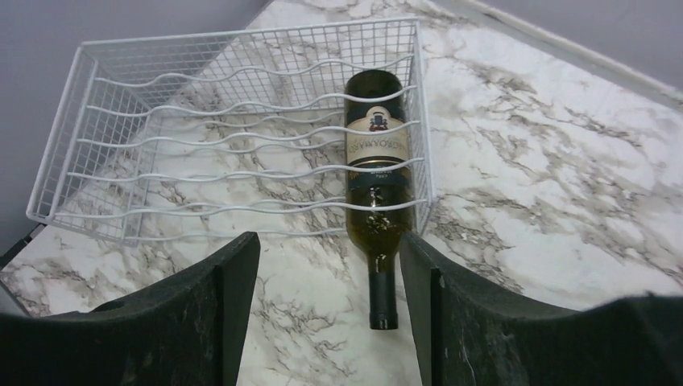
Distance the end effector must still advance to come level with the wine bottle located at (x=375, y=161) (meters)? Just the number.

0.187

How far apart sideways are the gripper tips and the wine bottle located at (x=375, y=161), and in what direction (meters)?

right 0.040

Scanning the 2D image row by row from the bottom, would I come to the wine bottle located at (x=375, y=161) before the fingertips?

no

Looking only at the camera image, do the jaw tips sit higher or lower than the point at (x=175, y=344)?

higher

